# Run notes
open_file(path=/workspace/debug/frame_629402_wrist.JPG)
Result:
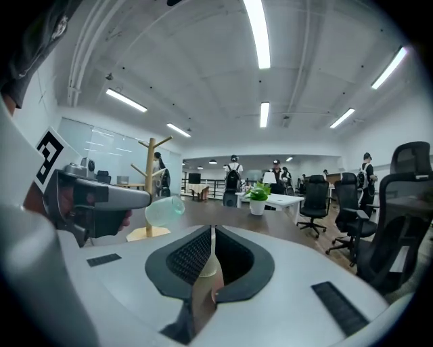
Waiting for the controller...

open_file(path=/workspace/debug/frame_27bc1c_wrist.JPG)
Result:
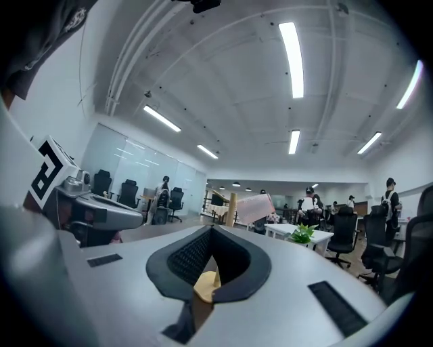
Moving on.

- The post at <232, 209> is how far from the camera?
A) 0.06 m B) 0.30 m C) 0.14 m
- B)
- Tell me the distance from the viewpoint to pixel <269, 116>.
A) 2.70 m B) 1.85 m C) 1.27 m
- A)
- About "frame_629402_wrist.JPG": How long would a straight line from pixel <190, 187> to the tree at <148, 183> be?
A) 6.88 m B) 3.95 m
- B)
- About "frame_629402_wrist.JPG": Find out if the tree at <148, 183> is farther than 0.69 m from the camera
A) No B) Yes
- A)
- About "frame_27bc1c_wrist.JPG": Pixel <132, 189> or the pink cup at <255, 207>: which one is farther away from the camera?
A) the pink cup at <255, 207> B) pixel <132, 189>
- B)
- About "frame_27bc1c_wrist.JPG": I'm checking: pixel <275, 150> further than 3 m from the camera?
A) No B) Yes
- B)
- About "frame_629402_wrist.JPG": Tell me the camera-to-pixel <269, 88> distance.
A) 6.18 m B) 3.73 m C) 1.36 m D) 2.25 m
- D)
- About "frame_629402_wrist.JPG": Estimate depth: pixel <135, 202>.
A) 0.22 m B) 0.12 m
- B)
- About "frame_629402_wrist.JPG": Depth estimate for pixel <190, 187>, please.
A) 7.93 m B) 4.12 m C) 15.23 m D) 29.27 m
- B)
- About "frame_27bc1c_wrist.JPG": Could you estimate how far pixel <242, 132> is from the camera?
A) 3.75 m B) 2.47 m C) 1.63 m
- A)
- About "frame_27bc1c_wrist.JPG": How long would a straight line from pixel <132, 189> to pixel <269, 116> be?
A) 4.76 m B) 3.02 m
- A)
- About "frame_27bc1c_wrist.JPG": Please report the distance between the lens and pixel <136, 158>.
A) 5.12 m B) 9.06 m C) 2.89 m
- C)
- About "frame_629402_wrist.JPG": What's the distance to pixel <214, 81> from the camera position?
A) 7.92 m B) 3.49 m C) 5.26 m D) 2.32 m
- D)
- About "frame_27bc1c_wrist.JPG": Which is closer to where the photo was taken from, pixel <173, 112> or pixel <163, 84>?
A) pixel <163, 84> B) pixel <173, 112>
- A)
